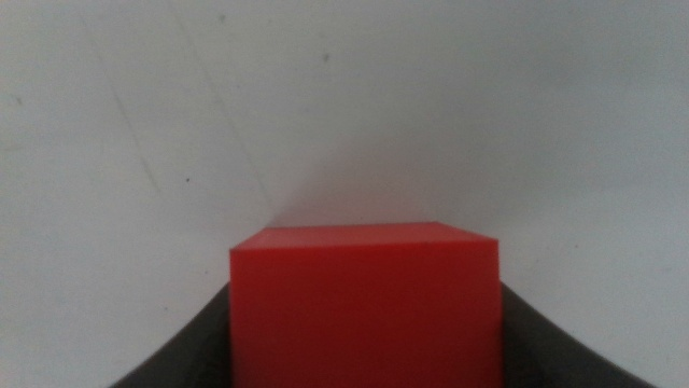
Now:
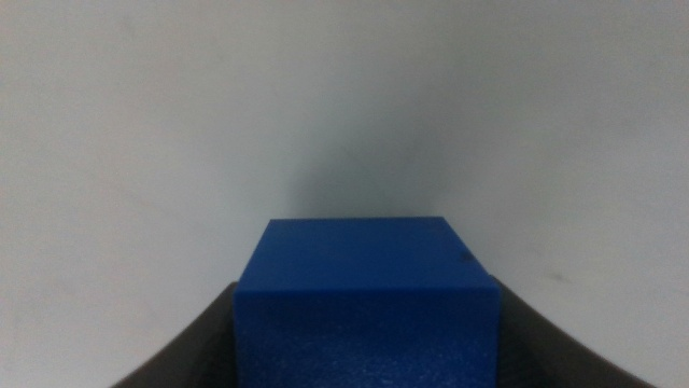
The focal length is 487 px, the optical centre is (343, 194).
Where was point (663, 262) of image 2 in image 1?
[83, 357]
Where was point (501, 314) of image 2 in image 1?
on the gripper
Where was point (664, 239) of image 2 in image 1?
[78, 331]
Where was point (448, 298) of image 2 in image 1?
moved
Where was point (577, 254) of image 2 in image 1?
out of view
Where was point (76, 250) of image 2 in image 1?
out of view
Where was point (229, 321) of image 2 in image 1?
on the gripper
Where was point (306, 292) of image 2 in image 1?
moved
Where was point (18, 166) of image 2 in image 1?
out of view
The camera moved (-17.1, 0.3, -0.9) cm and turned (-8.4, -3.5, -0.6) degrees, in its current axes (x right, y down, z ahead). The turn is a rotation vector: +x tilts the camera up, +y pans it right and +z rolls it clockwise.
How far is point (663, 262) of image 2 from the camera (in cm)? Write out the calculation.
Match in image 1: (83, 357)
Lens distortion: small
With the camera's turn undone = (83, 357) rotated by (8.4, 3.5, 0.6) degrees = (127, 275)
Disparity in x = 127 − 663 = -536 px
Pixels from centre = 127 − 343 = -216 px
Depth = (focal length × move right − pixels from centre × move ahead) ÷ disparity = (487 × (-17.1) − (-216) × (-0.9)) ÷ (-536) = (-8327.7 − 194.4) ÷ (-536) = -8522.1 ÷ (-536) = 15.9 cm
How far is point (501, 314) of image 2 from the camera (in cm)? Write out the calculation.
Match in image 1: it moves with the camera, so can't triangulate
Estimated depth ≈ 9.8 cm
